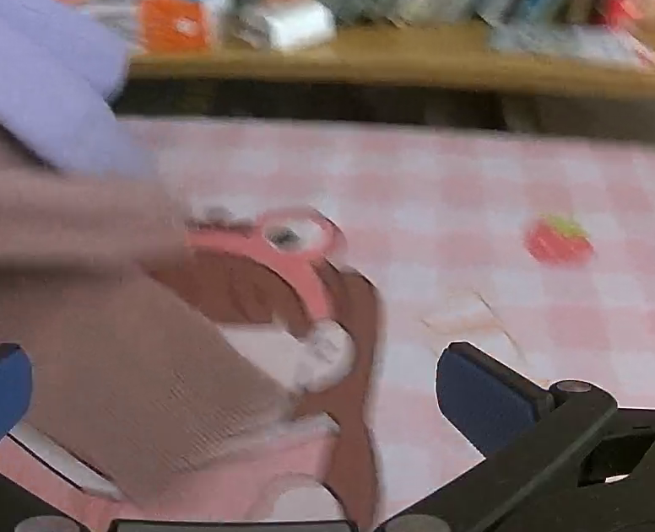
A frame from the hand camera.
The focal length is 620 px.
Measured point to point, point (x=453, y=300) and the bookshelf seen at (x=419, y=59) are 0.203 metres apart.
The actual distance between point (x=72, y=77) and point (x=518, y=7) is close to 0.333 metres.
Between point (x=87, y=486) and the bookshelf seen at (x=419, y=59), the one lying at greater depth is the bookshelf seen at (x=419, y=59).
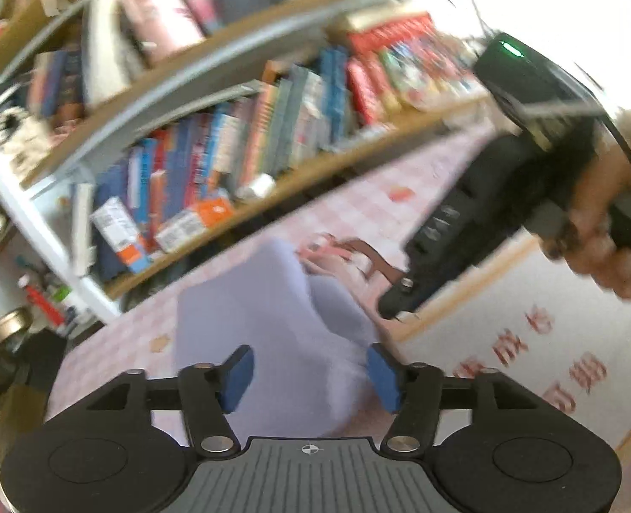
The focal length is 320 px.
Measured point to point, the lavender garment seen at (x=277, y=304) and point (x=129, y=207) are 0.434 metres apart.
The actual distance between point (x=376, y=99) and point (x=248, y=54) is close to 0.306 metres.
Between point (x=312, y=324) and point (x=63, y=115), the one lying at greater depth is point (x=63, y=115).
